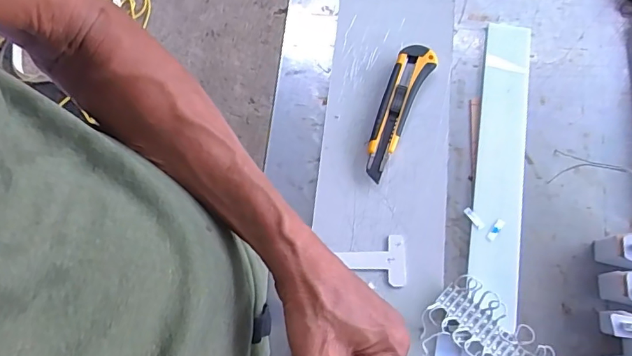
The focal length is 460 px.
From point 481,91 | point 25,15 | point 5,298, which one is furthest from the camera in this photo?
point 481,91

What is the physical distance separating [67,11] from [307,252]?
214 millimetres

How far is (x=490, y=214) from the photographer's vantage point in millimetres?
479

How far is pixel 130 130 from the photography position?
0.324 meters

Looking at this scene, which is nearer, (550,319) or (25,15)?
(25,15)

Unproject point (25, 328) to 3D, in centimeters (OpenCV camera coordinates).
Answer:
(-13.2, 6.9, 20.9)

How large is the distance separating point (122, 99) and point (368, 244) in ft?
0.903

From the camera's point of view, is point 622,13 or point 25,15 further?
point 622,13

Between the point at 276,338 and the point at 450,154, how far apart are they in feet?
0.887

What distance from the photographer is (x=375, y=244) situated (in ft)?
1.560

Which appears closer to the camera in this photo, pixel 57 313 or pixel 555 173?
pixel 57 313

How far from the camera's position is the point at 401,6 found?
0.553m

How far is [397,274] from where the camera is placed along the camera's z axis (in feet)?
1.525

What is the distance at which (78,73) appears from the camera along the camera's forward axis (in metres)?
0.312

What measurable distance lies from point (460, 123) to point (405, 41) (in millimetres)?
115

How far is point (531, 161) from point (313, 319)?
13.46 inches

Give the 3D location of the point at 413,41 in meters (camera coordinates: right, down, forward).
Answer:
(0.112, -0.156, 0.526)

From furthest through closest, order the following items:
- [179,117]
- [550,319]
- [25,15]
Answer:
1. [550,319]
2. [179,117]
3. [25,15]

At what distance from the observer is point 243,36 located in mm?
1438

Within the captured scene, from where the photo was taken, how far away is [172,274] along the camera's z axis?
0.865ft

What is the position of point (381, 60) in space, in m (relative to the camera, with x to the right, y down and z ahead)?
(0.077, -0.138, 0.539)

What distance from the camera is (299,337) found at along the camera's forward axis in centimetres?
27.5

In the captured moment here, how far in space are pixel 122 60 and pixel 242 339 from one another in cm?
20.5
